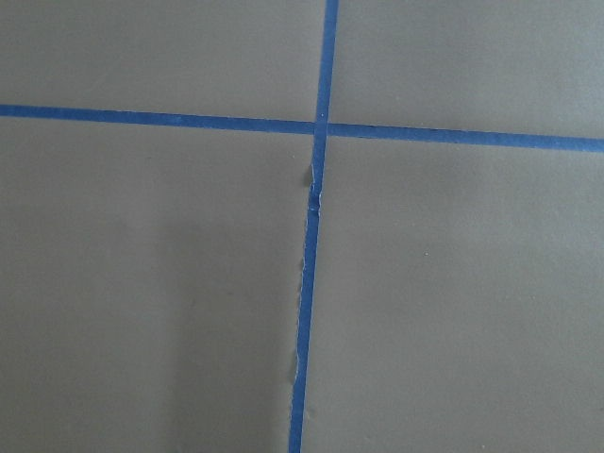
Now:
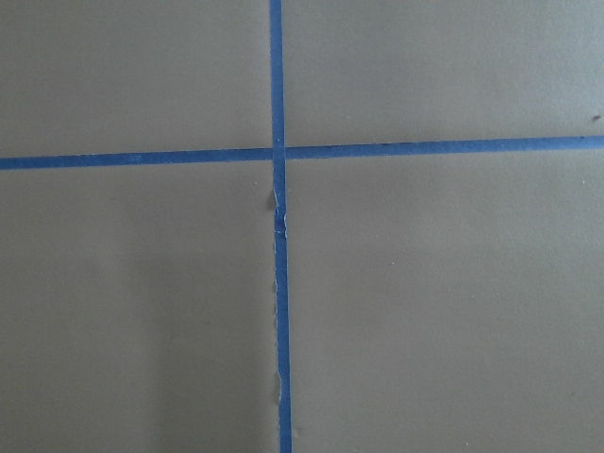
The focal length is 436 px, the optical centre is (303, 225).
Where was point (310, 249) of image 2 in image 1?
[343, 230]
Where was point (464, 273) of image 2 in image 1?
[501, 272]
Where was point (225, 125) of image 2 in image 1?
[269, 95]
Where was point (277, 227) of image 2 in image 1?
[311, 205]
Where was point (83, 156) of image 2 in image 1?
[124, 112]
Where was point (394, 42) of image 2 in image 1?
[454, 24]
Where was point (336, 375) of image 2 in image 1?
[355, 361]
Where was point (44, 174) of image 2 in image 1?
[84, 126]
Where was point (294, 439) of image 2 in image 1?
[306, 420]
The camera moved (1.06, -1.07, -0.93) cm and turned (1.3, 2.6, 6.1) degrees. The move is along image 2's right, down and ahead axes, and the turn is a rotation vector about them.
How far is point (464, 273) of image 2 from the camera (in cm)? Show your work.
In image 1: (501, 272)
Lens distortion: small
Corrected for the turn = (501, 272) rotated by (-1.3, -2.6, -6.1) degrees = (482, 261)
Parallax in x = 482 − 464 = 18 px
Pixels from centre = 482 − 303 = 179 px
Depth = (focal length × move right − pixels from centre × move ahead) / parallax = (436 × 1.06 − 179 × (-0.93)) / 18 = (462.16 − (-166.47)) / 18 = 628.63 / 18 = 34.9 cm
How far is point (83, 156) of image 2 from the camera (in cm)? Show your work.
In image 1: (124, 112)
Lens distortion: small
Corrected for the turn = (124, 112) rotated by (-1.3, -2.6, -6.1) degrees = (91, 141)
Parallax in y = 141 − 156 = -15 px
Pixels from centre = 141 − 225 = -84 px
Depth = (focal length × move down − pixels from centre × move ahead) / parallax = (436 × (-1.07) − (-84) × (-0.93)) / (-15) = (-466.52 − 78.12) / (-15) = -544.64 / (-15) = 36.3 cm
